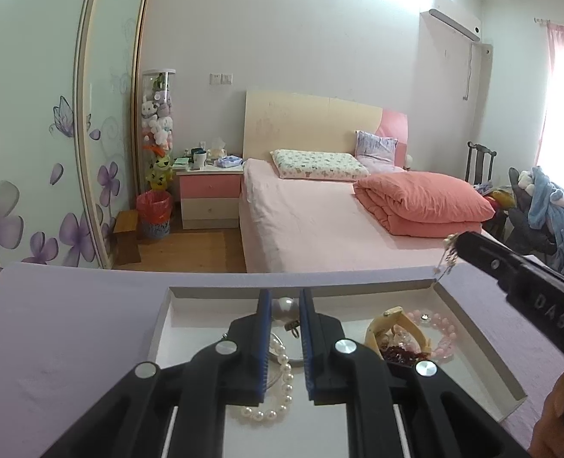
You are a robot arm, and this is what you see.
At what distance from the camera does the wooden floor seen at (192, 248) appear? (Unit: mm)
1690 millimeters
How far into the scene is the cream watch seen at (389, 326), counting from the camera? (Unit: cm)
23.9 centimeters
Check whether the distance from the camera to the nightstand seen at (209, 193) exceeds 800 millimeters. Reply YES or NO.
YES
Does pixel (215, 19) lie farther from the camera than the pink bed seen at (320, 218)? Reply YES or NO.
YES
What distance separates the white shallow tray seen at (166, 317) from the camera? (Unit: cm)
22.7 centimeters
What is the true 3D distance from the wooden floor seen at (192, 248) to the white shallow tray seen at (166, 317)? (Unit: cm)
154.3 centimeters
